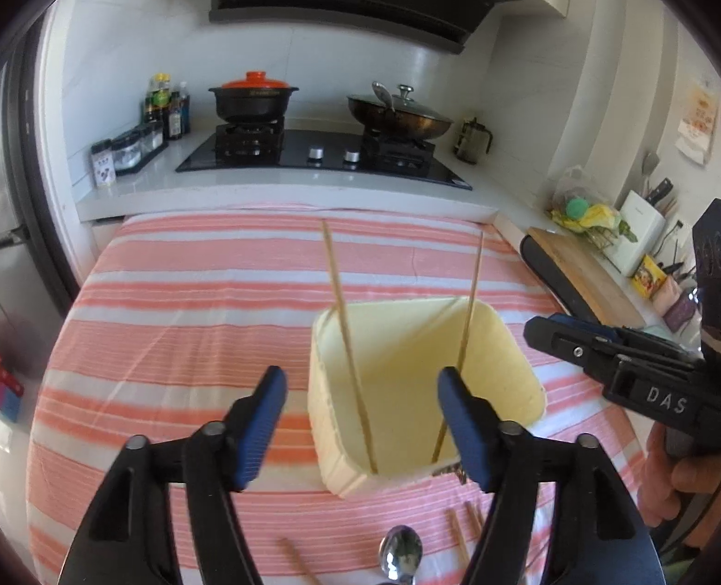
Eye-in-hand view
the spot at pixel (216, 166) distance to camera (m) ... 0.537
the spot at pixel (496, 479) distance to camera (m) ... 0.061
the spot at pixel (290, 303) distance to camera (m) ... 0.366
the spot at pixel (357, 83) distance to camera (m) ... 0.850
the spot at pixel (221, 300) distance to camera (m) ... 0.345
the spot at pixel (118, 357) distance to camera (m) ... 0.243
